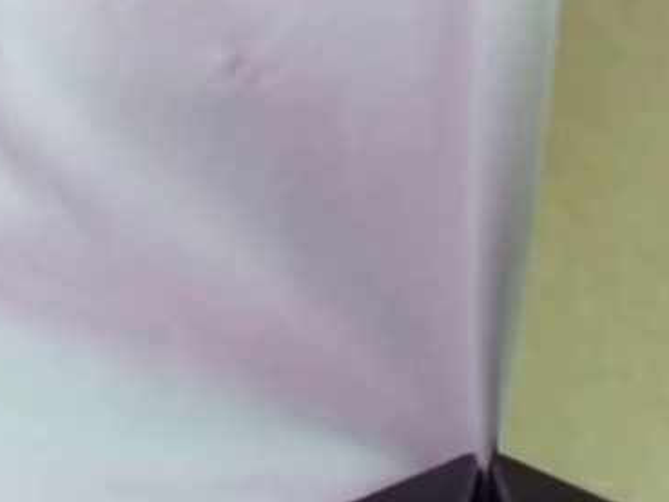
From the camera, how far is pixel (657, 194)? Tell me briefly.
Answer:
Around 25.6 cm.
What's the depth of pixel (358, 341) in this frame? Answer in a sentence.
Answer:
Pixel (358, 341) sits about 21.7 cm away.
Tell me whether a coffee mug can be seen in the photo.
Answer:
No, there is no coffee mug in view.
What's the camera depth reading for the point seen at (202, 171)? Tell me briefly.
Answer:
Looks like 22.2 cm.
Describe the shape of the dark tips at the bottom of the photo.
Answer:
They are pointed and slope in towards each other, meeting in a low peak.
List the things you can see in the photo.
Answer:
I can see a pale, pinkish-white piece of fabric-like material, a yellowish-green surface and dark gripper tips at the bottom edge.
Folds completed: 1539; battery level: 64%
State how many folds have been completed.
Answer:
1539 folds
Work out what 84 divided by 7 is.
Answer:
12
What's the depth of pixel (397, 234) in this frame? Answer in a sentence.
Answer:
I'd say 22.8 cm.
